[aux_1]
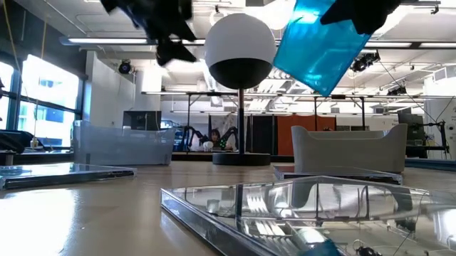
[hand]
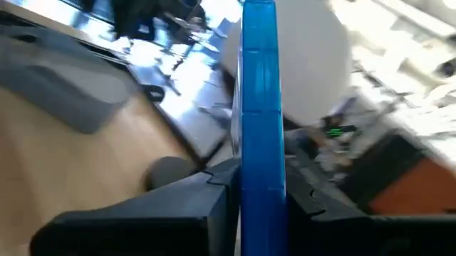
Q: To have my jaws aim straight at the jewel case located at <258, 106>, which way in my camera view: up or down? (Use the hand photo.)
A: Up.
